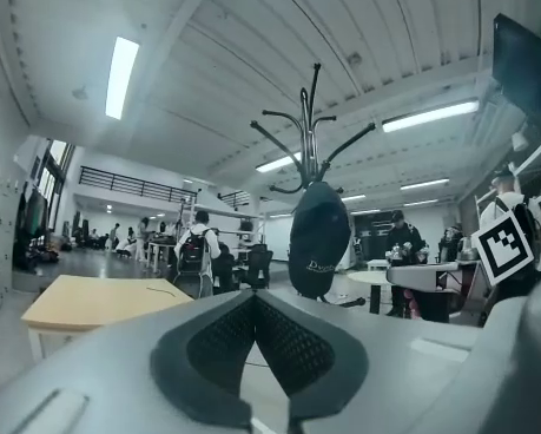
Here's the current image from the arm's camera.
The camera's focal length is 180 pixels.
Of the two, the point at (203, 137) and the point at (288, 105), the one nearest the camera is the point at (288, 105).
The distance between the lens and the point at (408, 210) is 503 cm.
In this photo, of the point at (123, 83) and the point at (191, 105), the more distant one is the point at (191, 105).
Measured from the camera, the point at (238, 109) is 203 cm away.
Seen from the camera, the point at (327, 137) lies at a depth of 261 cm.
The 3D distance between the point at (288, 105) and the point at (203, 137) comes to 148 cm.
